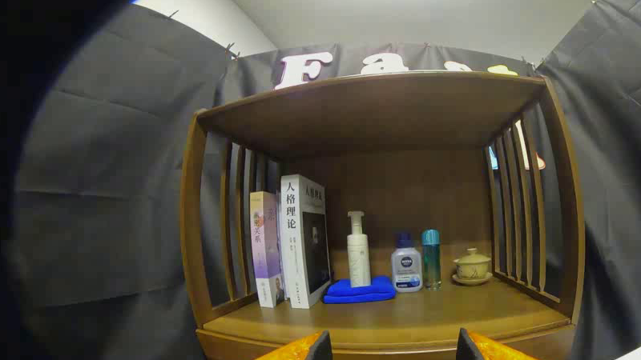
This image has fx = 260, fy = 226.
- Which of point 297,53 and point 429,320 is at the greater distance from the camera?
- Point 297,53.
- i need the depth for point 332,41
Use m. Roughly is fine.
- 1.5 meters.
- From the camera's point of view, which is nearer: point 456,67 or point 511,265?
- Point 511,265.
- Please estimate how far point 522,62 lies from point 429,320. Use m. Roughly is fine.
- 1.9 meters.
